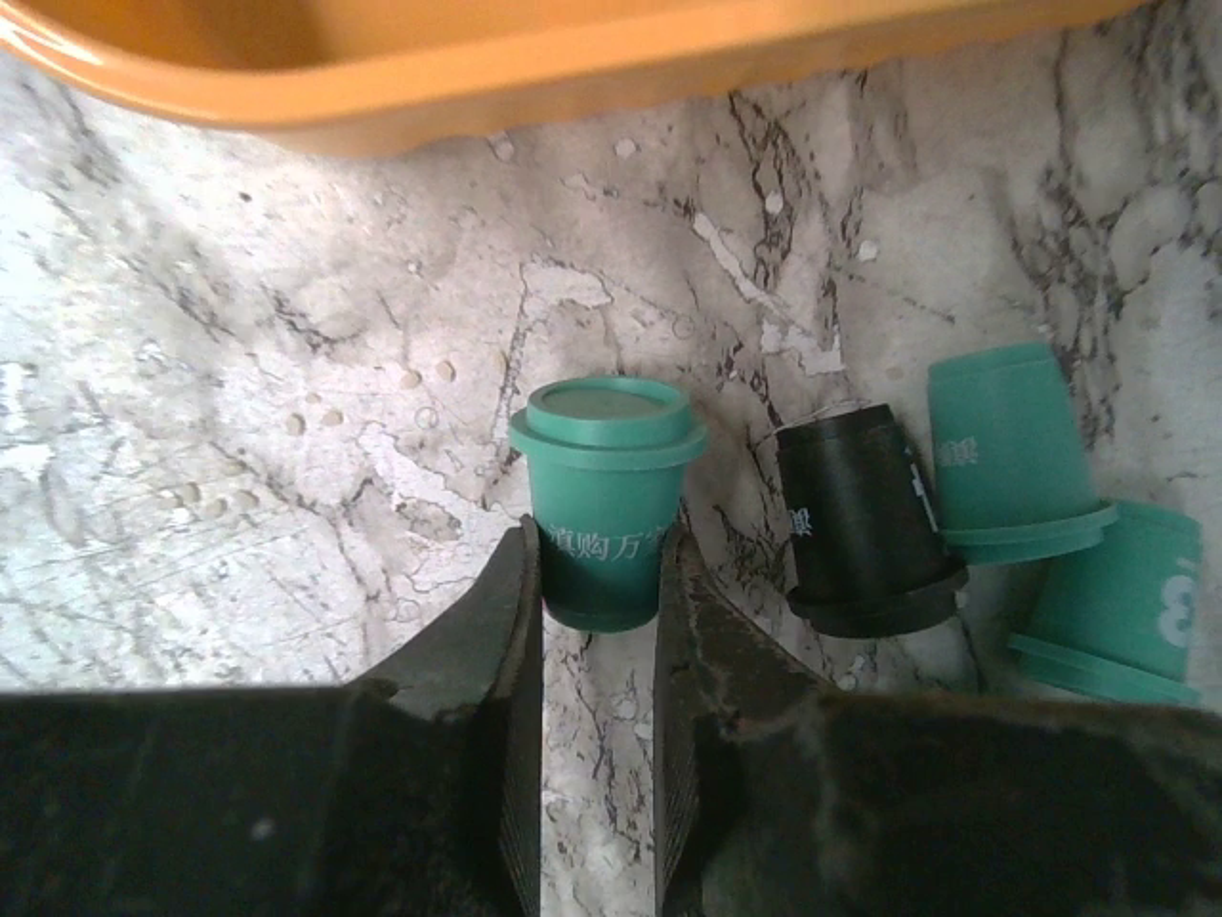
Roughly how long would you say the black capsule is? Answer in centimeters. Number only. 4.5
In the actual world, the black capsule at [858, 528] is how far from the worktop at [285, 381]? Answer in centimeters. Number only. 12.0
Ignore everything else; how wide is the black capsule? Answer in centimeters. Number only. 2.8
Report the depth value at the black capsule. Answer in centimeters. Number only. 14.6
